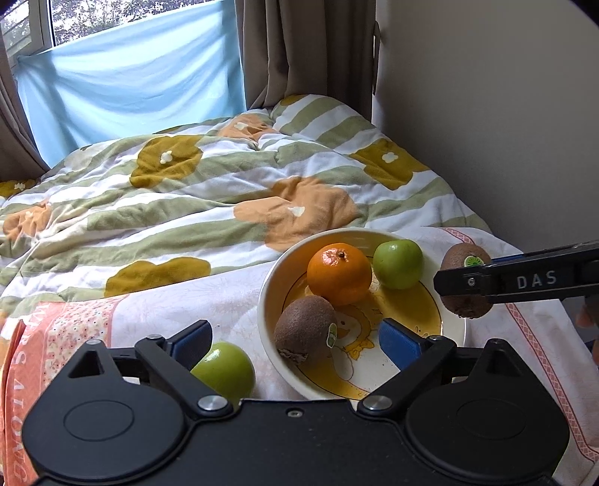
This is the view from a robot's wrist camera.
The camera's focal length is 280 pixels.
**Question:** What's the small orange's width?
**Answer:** 0.061 meters

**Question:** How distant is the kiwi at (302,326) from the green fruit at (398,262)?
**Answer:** 0.116 meters

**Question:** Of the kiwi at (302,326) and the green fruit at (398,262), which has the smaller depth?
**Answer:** the kiwi

